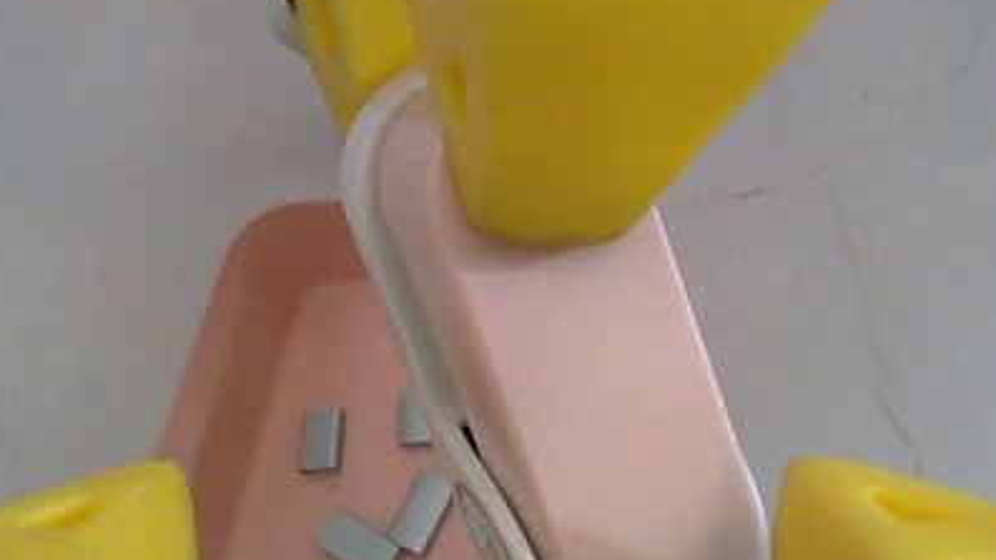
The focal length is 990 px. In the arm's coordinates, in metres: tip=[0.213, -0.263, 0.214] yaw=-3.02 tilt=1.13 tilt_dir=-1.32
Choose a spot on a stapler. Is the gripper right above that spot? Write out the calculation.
Stapler: pixel (593, 423)
Going straight down, the gripper lands at: (484, 511)
Gap right in the picture: about 0.012 m
Gap up in the picture: about 0.007 m
Picture right, in the arm's axes = (cos(yaw), sin(yaw)) = (cos(-3.02), sin(-3.02)) = (-0.993, -0.121)
Picture up, in the arm's axes = (-sin(yaw), cos(yaw)) = (0.121, -0.993)
Move = gap right * picture right + gap up * picture up = 0.012 * (-0.993, -0.121) + 0.007 * (0.121, -0.993) = (-0.011, -0.008) m
Goal = tip + move = (0.213, -0.263) + (-0.011, -0.008) = (0.202, -0.271) m
Length of the move = sqrt((-0.011)^2 + (-0.008)^2) = 0.014 m
Lined up (within 0.02 m)? 0.014 < 0.02, so yes
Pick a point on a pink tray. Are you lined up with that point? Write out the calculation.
Pink tray: pixel (254, 372)
Going straight down, the gripper lands at: (484, 511)
Gap right in the picture: about -0.128 m
Gap up in the picture: about 0.112 m
Picture right, in the arm's axes = (cos(yaw), sin(yaw)) = (cos(-3.02), sin(-3.02)) = (-0.993, -0.121)
Picture up, in the arm's axes = (-sin(yaw), cos(yaw)) = (0.121, -0.993)
Move = gap right * picture right + gap up * picture up = -0.128 * (-0.993, -0.121) + 0.112 * (0.121, -0.993) = (0.141, -0.096) m
Goal = tip + move = (0.213, -0.263) + (0.141, -0.096) = (0.354, -0.359) m
Length of the move = sqrt(0.141^2 + (-0.096)^2) = 0.171 m
Lined up (within 0.02 m)? 0.171 >= 0.02, so no
